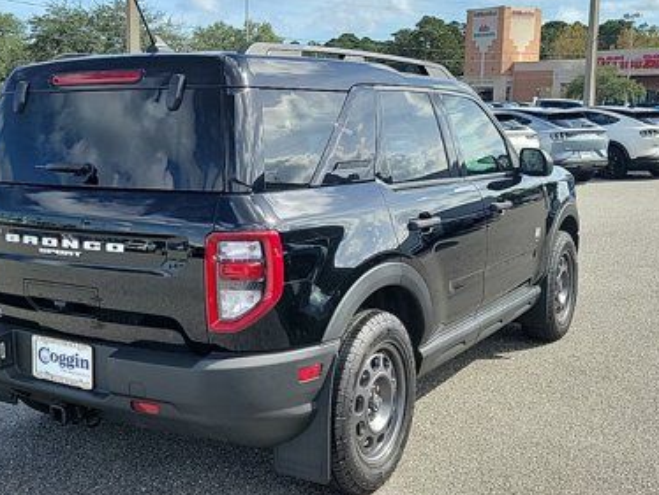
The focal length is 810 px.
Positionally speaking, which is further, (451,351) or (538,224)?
(538,224)

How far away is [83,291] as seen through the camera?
10.5ft

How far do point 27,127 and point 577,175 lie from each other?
654 inches

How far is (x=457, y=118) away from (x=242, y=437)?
234 centimetres

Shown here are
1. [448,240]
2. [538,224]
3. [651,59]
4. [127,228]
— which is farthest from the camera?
[651,59]

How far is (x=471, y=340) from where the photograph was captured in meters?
4.49

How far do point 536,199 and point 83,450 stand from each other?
3.18 m

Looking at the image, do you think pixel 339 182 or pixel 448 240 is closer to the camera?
pixel 339 182

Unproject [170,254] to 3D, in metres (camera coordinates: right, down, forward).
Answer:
(-0.59, 0.03, 2.97)

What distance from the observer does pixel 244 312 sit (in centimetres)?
296

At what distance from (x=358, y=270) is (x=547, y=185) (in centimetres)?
258

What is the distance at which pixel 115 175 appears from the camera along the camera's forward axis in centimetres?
322

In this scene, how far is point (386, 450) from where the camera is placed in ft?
12.1

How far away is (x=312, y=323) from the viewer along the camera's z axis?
3152 millimetres

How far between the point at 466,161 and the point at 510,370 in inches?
60.8

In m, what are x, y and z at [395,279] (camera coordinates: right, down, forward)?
(0.29, 0.14, 3.57)

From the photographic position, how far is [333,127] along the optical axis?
11.5 feet

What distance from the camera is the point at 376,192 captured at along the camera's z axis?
3620mm

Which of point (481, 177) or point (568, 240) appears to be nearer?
point (481, 177)

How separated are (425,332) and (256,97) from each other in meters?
1.48

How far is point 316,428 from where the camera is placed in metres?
3.25

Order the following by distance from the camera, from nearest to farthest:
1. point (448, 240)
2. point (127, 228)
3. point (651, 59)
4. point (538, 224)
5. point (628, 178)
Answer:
point (127, 228)
point (448, 240)
point (538, 224)
point (628, 178)
point (651, 59)

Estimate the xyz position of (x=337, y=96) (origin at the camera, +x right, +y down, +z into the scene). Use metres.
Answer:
(0.03, -0.67, 3.57)
